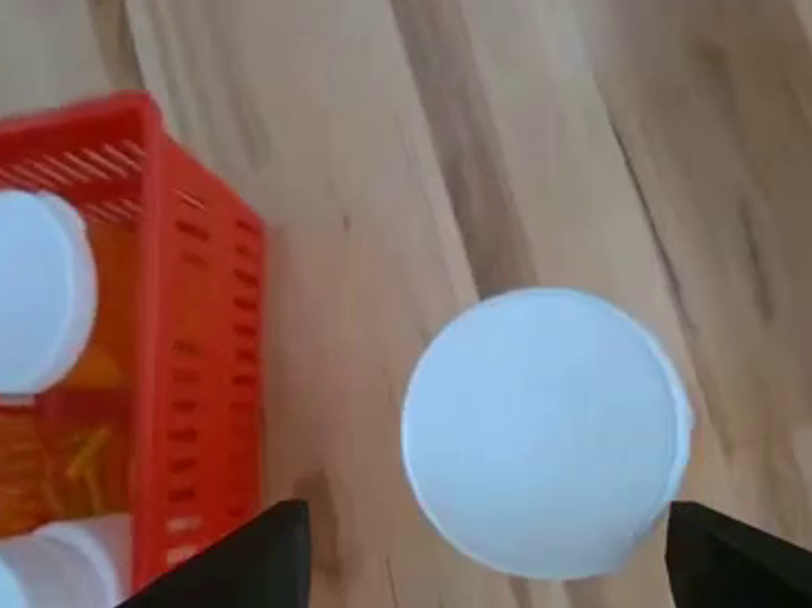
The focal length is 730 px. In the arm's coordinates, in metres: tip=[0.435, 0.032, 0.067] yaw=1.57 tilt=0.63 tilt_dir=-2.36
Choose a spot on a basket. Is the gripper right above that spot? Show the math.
Basket: pixel (92, 153)
Going straight down, the gripper lands at: (506, 527)
Gap right in the picture: about -0.111 m
Gap up in the picture: about 0.085 m
Picture right, in the arm's axes = (cos(yaw), sin(yaw)) = (cos(1.57), sin(1.57)) = (0.001, 1.000)
Picture up, in the arm's axes = (-sin(yaw), cos(yaw)) = (-1.000, 0.001)
Move = gap right * picture right + gap up * picture up = -0.111 * (0.001, 1.000) + 0.085 * (-1.000, 0.001) = (-0.085, -0.111) m
New position = tip + move = (0.435, 0.032) + (-0.085, -0.111) = (0.350, -0.079) m
Length of the move = sqrt((-0.085)^2 + (-0.111)^2) = 0.140 m
Lined up (within 0.02 m)? 0.140 >= 0.02, so no
